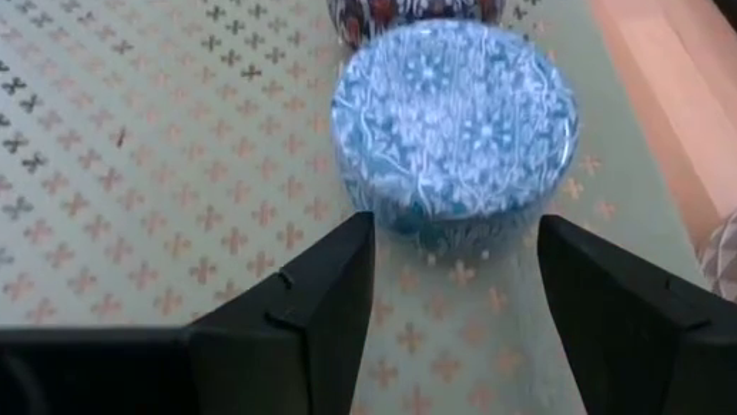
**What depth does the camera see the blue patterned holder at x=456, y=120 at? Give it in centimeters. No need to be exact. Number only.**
11

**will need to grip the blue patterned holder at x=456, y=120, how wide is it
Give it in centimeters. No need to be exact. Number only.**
6

